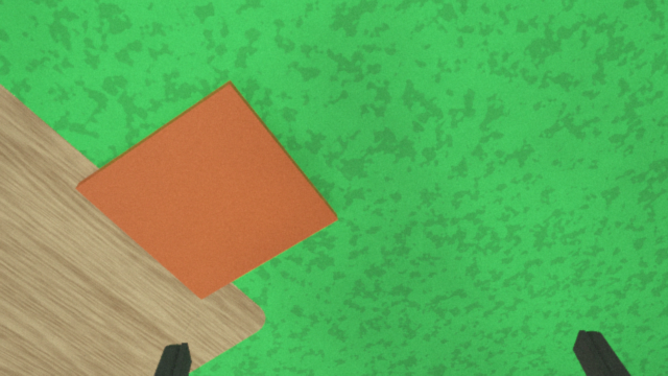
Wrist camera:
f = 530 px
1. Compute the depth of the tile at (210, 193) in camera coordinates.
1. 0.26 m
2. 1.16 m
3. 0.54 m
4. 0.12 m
1.
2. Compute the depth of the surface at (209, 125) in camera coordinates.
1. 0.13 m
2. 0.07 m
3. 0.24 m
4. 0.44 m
3.
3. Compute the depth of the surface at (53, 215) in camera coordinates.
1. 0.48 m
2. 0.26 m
2.
